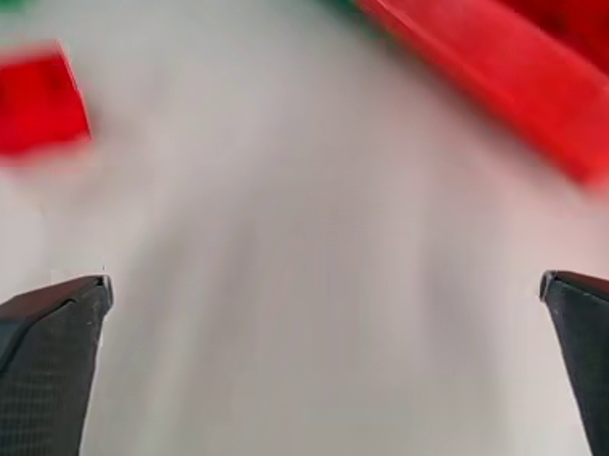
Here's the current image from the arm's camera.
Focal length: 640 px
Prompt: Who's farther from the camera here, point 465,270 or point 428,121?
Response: Point 428,121

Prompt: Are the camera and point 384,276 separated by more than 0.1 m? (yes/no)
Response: Yes

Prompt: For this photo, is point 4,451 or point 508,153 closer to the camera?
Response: Point 4,451

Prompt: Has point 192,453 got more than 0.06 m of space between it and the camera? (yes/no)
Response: Yes

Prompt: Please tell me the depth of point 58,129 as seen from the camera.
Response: 0.211 m

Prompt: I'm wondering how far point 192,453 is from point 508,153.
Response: 0.149 m

